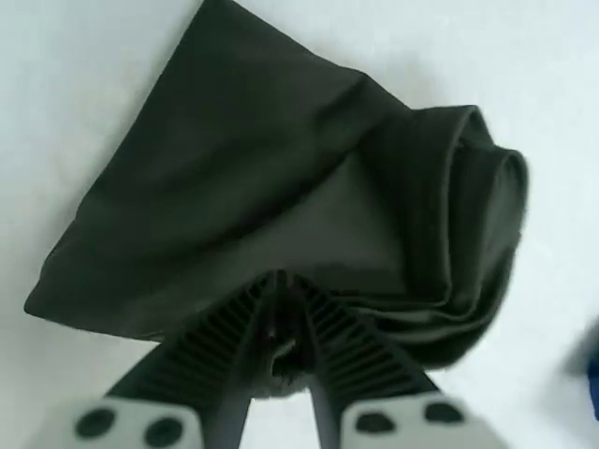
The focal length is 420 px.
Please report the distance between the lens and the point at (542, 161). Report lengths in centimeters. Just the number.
19.9
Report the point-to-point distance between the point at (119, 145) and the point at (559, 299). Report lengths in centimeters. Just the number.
21.9
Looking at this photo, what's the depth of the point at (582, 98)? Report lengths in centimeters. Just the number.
19.7
